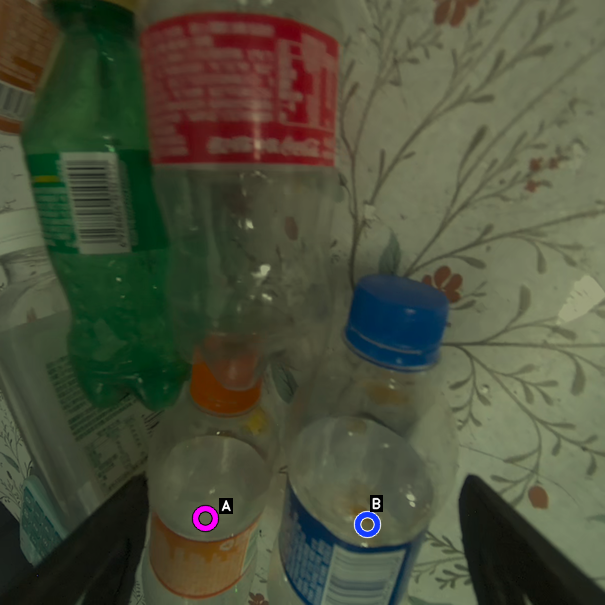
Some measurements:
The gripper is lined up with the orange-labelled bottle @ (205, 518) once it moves 4 centimetres to the left and 5 centimetres down.
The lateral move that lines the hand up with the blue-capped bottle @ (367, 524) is 2 centimetres to the right.
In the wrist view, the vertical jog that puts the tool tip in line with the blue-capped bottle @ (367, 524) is 2 centimetres down.
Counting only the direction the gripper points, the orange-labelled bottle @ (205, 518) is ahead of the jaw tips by 3 centimetres.
